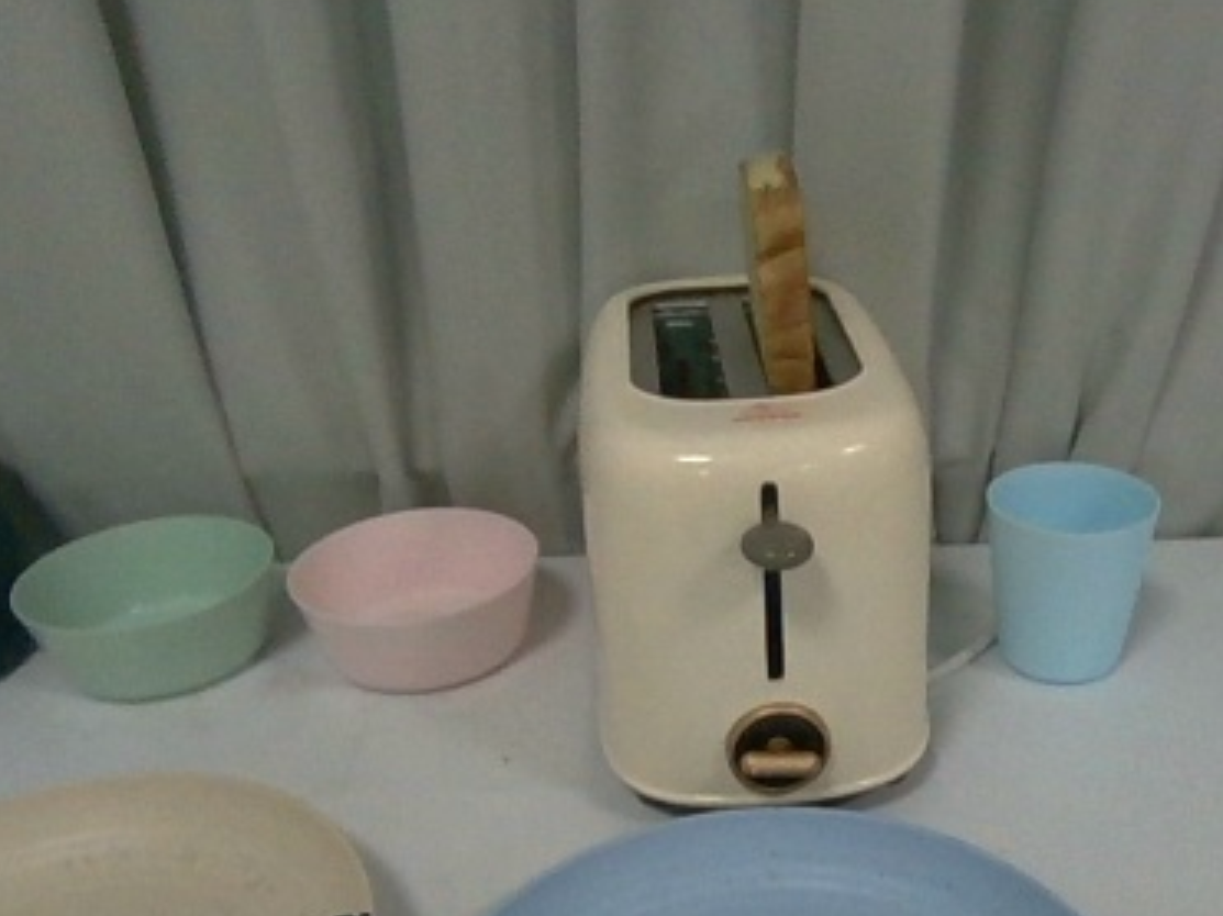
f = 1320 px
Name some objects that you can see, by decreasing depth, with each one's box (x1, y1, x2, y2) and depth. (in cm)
pink bowl: [287, 507, 537, 692]; 67.0 cm
green bowl: [10, 517, 277, 702]; 66.6 cm
light blue cup: [986, 461, 1160, 685]; 56.3 cm
bread slice: [738, 152, 814, 395]; 48.8 cm
cream toaster: [577, 277, 933, 807]; 44.2 cm

